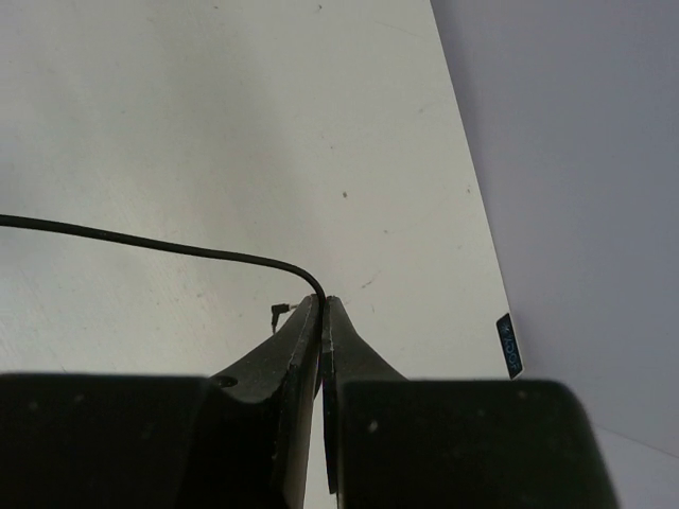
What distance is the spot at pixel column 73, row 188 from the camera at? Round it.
0.35 meters
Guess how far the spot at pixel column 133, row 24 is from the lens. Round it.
0.37 meters
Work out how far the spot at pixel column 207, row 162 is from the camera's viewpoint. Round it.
0.41 meters
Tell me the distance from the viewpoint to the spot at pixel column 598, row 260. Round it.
0.51 meters
